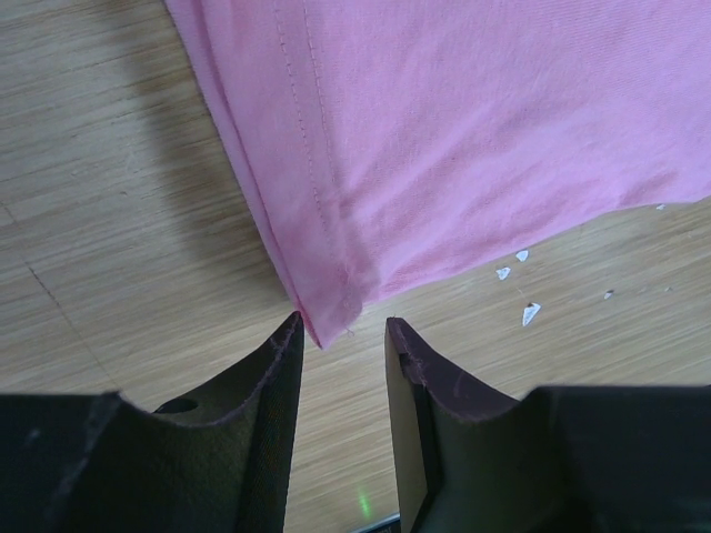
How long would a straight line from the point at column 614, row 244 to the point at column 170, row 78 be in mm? 187
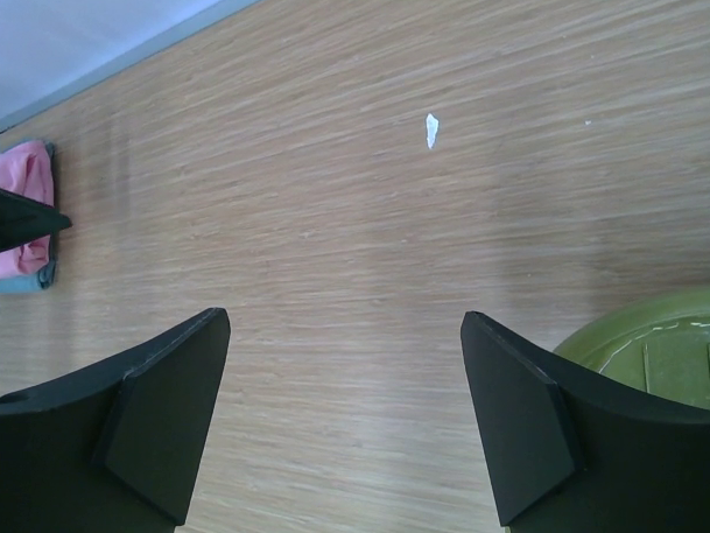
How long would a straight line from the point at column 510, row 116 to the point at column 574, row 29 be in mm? 72
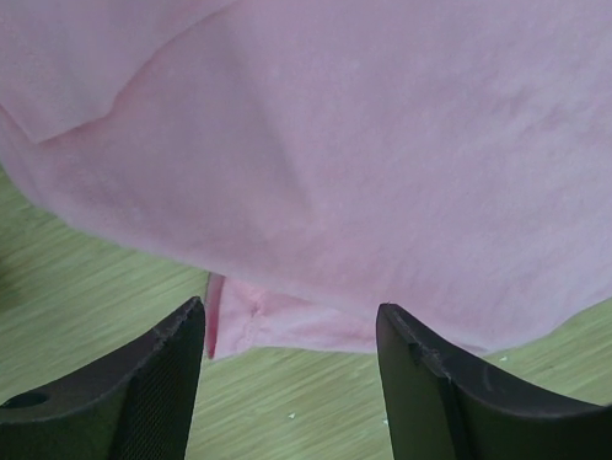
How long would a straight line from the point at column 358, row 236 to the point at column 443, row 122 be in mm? 61
